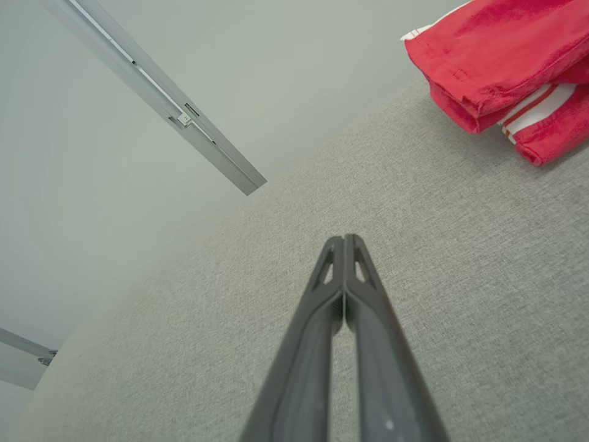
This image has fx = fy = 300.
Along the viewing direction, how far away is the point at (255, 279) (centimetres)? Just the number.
29.3
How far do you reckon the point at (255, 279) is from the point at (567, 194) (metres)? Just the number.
0.248
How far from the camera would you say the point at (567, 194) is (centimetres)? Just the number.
15.4
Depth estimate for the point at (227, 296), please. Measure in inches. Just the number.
12.0
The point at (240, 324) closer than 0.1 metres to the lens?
no
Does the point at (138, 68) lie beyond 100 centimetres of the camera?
no
